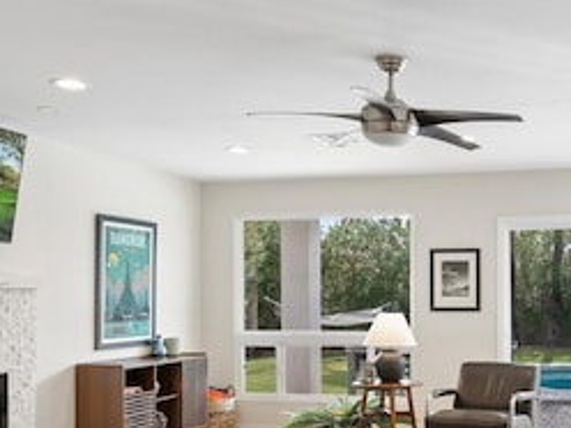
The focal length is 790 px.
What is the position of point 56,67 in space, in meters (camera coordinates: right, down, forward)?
(-1.10, -0.71, 4.32)

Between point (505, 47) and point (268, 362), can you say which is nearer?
point (505, 47)

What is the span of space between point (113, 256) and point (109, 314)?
18.6 inches

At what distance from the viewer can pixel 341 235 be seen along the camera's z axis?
7846 mm

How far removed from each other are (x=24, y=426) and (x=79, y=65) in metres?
2.77

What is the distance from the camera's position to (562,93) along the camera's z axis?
4.27 metres

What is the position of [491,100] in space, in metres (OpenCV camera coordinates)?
(1.18, -0.66, 4.47)

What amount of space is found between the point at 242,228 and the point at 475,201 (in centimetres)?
241

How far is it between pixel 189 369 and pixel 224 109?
9.35 ft

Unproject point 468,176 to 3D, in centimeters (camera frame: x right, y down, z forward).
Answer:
(170, -36, 721)

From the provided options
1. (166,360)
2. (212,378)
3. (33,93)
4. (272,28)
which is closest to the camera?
(272,28)

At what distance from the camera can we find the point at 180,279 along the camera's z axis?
789cm

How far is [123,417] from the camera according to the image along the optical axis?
620 centimetres

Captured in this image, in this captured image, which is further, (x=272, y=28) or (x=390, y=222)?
(x=390, y=222)

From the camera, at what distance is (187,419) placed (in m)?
6.93

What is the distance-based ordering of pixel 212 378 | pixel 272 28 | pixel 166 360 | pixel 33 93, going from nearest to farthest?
pixel 272 28 → pixel 33 93 → pixel 166 360 → pixel 212 378

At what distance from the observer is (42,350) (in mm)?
6157

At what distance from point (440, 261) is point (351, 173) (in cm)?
117

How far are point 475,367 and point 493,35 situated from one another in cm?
342

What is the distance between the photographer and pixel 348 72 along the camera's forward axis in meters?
4.05

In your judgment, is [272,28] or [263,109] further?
[263,109]

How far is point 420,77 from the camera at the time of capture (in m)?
4.09

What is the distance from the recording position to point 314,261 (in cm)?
795
